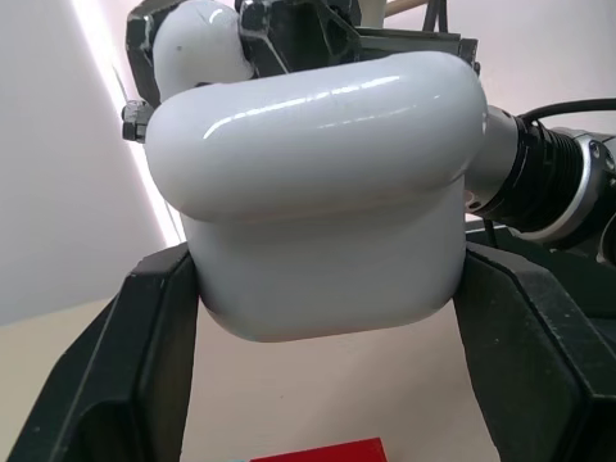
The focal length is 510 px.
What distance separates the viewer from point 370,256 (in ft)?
0.286

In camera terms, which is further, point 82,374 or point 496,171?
point 496,171

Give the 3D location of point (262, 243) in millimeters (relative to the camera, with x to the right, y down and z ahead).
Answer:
(-8, 2, 85)

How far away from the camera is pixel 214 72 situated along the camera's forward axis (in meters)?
0.122

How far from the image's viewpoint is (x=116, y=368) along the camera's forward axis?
0.061 m

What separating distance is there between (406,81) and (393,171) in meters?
0.013

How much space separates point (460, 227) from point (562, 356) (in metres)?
0.029

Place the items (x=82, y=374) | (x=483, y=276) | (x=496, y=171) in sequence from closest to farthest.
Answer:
(x=82, y=374) → (x=483, y=276) → (x=496, y=171)

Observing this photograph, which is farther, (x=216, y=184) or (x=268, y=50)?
(x=268, y=50)

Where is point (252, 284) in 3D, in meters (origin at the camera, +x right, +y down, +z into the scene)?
(-0.010, 0.009, 0.089)

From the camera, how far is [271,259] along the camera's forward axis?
0.087 metres

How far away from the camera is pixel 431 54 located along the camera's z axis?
0.249 ft

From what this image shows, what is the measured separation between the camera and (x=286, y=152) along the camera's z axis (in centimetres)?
7.2

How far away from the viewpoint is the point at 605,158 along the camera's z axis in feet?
0.921

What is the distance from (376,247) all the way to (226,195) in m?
0.028

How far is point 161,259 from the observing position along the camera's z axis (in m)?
0.086

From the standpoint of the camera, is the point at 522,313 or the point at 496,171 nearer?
the point at 522,313

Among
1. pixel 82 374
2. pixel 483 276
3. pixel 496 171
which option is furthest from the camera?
pixel 496 171

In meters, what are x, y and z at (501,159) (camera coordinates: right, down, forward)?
(0.098, -0.036, 0.264)

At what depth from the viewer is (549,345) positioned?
0.216 ft

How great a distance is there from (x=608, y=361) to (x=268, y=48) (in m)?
0.099

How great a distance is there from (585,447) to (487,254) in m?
0.034

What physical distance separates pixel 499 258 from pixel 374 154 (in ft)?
0.099
